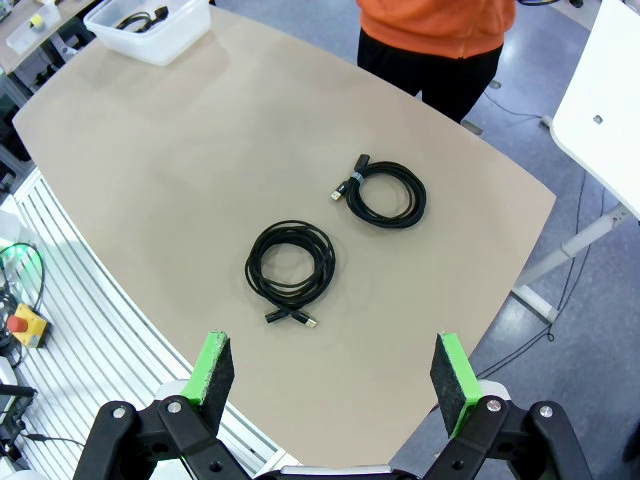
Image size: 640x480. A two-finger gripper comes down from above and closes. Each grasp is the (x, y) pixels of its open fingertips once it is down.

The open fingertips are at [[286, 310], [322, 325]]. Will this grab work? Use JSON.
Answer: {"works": false, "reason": "finger_hits_object"}

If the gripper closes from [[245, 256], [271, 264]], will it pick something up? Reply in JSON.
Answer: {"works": true}

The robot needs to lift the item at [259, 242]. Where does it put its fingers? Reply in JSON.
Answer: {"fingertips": [[299, 275], [336, 288]]}

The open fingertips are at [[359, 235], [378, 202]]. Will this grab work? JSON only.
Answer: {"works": true}

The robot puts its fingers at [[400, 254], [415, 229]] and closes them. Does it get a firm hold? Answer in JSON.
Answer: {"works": false, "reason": "finger_hits_object"}

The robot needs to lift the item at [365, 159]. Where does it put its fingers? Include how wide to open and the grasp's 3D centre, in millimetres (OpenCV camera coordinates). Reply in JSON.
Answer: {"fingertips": [[334, 183], [366, 191]], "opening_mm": 53, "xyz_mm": [46, -96, 564]}

